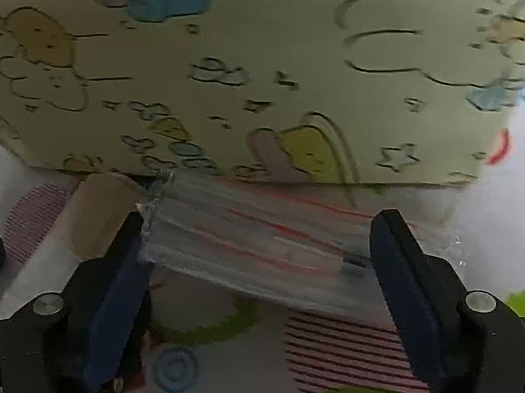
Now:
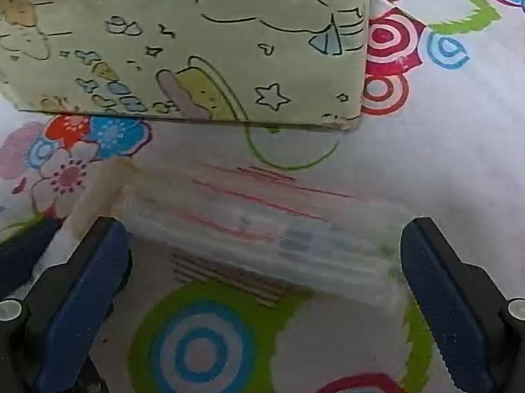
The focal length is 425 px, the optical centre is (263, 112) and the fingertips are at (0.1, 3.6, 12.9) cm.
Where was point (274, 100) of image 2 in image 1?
[399, 161]
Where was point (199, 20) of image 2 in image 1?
[341, 68]
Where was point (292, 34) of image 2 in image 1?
[452, 87]
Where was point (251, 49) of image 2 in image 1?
[394, 105]
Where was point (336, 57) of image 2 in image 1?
[491, 113]
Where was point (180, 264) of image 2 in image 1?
[302, 372]
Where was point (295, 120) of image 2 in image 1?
[410, 180]
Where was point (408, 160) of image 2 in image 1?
out of view
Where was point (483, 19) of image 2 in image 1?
out of view
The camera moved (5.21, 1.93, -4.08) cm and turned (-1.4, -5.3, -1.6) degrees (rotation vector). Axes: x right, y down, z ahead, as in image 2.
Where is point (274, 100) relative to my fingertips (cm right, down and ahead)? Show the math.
Match in image 1: (399, 161)
Lens distortion: small
Without the rotation = (399, 161) rotated by (1.4, 5.3, 1.6) degrees = (442, 156)
Parallax in x = 442 - 274 = 168 px
Pixels from centre = 442 - 263 = 179 px
Depth = (focal length * move right - pixels from centre * move ahead) / parallax = (425 * 5.21 - 179 * (-4.08)) / 168 = (2214.25 - (-730.32)) / 168 = 2944.57 / 168 = 17.5 cm
Right of the camera = (x - centre x) * depth / focal length = (274 - 263) * 17.5 / 425 = 0.5 cm
Down from the camera = (y - centre y) * depth / focal length = (100 - 112) * 17.5 / 425 = -0.5 cm
From the fingertips = (right, down, depth) - fingertips = (0.5, -0.5, 17.5) - (0.1, 3.6, 12.9) = (0.4, -4.1, 4.6) cm
Would closing now pinch that exact spot? no
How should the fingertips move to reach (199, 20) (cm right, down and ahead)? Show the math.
Match in image 1: (341, 68)
Lens distortion: small
Without the rotation = (341, 68) rotated by (1.4, 5.3, 1.6) degrees = (384, 59)
Parallax in x = 384 - 199 = 185 px
Pixels from centre = 384 - 263 = 121 px
Depth = (focal length * move right - pixels from centre * move ahead) / parallax = (425 * 5.21 - 121 * (-4.08)) / 185 = (2214.25 - (-493.68)) / 185 = 2707.93 / 185 = 14.6 cm
Right of the camera = (x - centre x) * depth / focal length = (199 - 263) * 14.6 / 425 = -2.2 cm
Down from the camera = (y - centre y) * depth / focal length = (20 - 112) * 14.6 / 425 = -3.2 cm
From the fingertips = (right, down, depth) - fingertips = (-2.2, -3.2, 14.6) - (0.1, 3.6, 12.9) = (-2.3, -6.8, 1.7) cm
Would closing now pinch that exact spot? no
